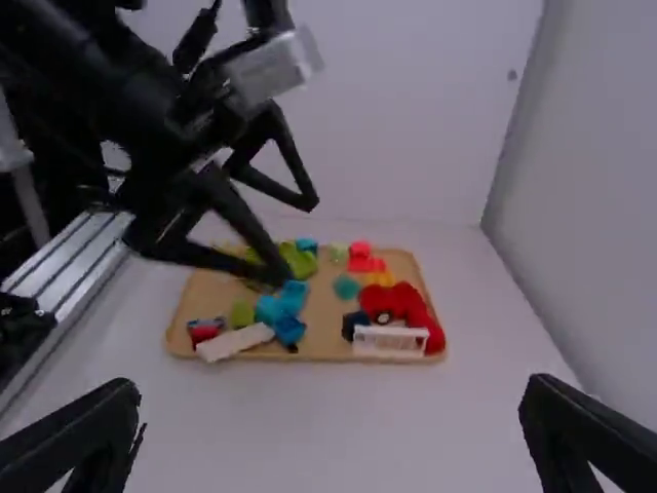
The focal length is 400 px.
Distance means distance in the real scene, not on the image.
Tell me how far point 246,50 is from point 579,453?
206mm

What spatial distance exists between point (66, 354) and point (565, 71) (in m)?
0.825

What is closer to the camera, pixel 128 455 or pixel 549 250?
pixel 128 455

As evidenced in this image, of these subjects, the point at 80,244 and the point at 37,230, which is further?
the point at 37,230

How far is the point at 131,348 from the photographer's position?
1.699ft

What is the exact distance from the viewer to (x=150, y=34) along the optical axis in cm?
67.2

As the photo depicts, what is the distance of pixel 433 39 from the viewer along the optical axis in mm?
683

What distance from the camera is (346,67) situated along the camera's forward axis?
0.705 meters

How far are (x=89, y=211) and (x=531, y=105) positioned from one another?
2.738 ft

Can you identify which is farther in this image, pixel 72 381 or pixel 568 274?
pixel 568 274

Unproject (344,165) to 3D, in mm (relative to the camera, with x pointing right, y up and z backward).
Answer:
(29, 170, -801)

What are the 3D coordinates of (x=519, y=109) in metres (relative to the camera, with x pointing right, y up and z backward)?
(0.356, 0.265, -0.748)

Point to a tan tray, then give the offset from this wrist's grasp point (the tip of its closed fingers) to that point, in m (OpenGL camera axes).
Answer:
[325, 319], offset (-0.006, -0.065, -0.491)

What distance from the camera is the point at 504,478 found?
1.346 feet

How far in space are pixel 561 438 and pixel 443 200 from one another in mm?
799

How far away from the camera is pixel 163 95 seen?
0.221m

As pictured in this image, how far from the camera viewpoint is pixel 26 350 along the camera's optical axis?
44.6 centimetres

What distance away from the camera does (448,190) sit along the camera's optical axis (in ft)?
2.720
